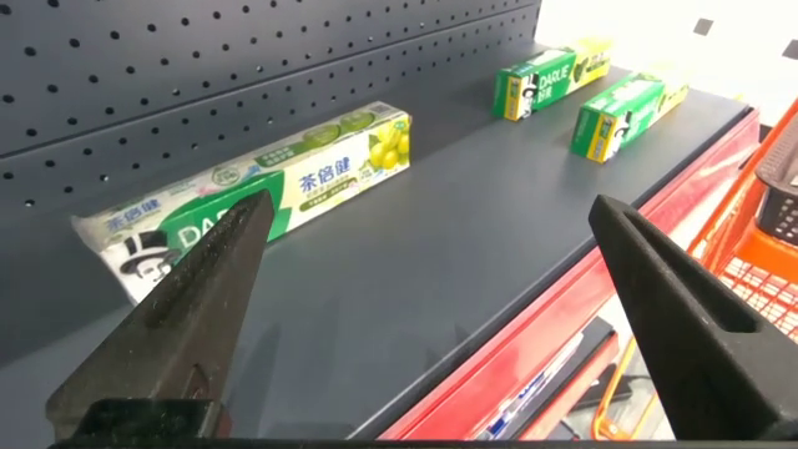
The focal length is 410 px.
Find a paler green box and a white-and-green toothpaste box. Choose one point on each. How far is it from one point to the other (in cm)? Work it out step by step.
Paler green box: pixel (533, 82), depth ≈ 41.4 cm
White-and-green toothpaste box: pixel (317, 167), depth ≈ 28.9 cm
Gap across the image ≈ 22.1 cm
Depth gap = 41.4 − 28.9 = 12.5 cm
Straight-line distance = √(gap across the image² + depth gap²) = √(22.1² + 12.5²) = 25.4 cm
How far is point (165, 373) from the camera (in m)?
0.07
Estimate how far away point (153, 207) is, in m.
0.24
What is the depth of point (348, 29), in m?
0.41
